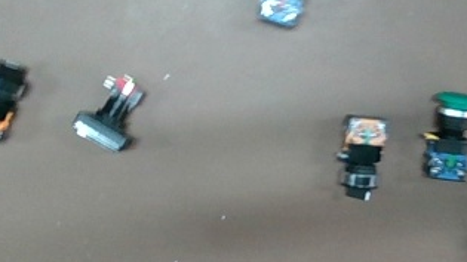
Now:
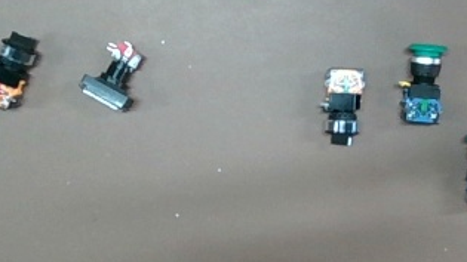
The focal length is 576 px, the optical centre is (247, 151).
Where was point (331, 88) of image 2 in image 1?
[350, 137]
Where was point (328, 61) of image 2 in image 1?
[348, 106]
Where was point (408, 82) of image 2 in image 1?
[434, 134]
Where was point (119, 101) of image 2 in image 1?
[116, 141]
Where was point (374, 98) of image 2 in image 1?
[396, 149]
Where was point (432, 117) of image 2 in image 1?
[458, 174]
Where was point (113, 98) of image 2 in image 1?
[110, 138]
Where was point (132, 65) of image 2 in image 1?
[132, 102]
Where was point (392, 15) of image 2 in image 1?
[420, 59]
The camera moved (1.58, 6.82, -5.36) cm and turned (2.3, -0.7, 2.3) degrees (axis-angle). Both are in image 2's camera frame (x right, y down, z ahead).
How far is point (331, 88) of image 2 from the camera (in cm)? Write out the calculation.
Same point in image 1: (350, 137)
Lens distortion: small
Without the rotation = (350, 137) rotated by (-2.3, 0.7, -2.3) degrees = (357, 156)
Shift in y = 156 - 88 = 68 px
Pixels from centre = 156 - 151 = 5 px
Depth = (focal length · move down - pixels from centre · move ahead) / shift = (576 · 6.82 - 5 · (-5.36)) / 68 = (3928.32 - (-26.8)) / 68 = 3955.12 / 68 = 58.2 cm
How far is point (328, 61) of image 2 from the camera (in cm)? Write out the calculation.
Same point in image 1: (348, 106)
Lens distortion: small
Without the rotation = (348, 106) rotated by (-2.3, 0.7, -2.3) degrees = (354, 125)
Shift in y = 125 - 61 = 64 px
Pixels from centre = 125 - 151 = -26 px
Depth = (focal length · move down - pixels from centre · move ahead) / shift = (576 · 6.82 - (-26) · (-5.36)) / 64 = (3928.32 - 139.36) / 64 = 3788.96 / 64 = 59.2 cm
